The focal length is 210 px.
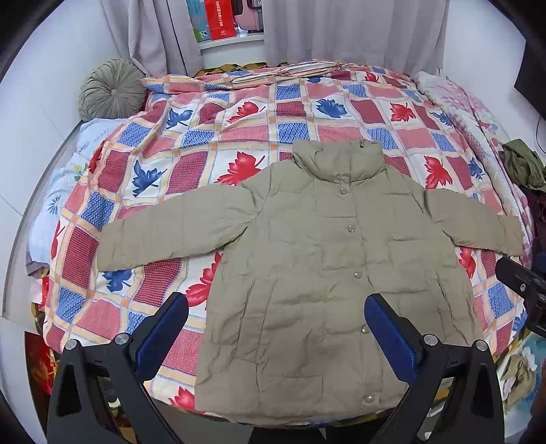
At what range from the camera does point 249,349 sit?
12.49 inches

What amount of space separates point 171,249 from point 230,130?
0.408 metres

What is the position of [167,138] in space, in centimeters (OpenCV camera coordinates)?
(-36.4, -32.3, 59.5)

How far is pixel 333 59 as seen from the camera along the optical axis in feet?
2.502

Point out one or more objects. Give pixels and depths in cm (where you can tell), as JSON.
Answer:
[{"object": "leaf-patterned checked quilt", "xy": [238, 136], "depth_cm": 58.2}, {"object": "olive-green puffer jacket", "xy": [307, 266], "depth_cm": 38.6}, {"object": "round green cushion", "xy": [109, 89]}]

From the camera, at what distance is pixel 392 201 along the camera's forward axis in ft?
1.468

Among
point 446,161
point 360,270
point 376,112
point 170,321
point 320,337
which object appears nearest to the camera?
point 170,321

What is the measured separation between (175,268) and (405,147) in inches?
29.43

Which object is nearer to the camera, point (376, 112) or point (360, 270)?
point (360, 270)

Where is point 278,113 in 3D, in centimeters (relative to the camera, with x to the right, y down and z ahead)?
(1.1, -38.2, 59.7)

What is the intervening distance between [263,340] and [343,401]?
0.563 feet

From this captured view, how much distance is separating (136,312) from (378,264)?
1.722ft

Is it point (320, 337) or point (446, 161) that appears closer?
point (320, 337)

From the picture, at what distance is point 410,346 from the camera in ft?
0.197

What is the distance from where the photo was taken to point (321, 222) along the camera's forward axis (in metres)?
0.430

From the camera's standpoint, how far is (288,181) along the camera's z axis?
482 millimetres

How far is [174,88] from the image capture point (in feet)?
2.222

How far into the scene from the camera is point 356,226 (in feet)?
1.389
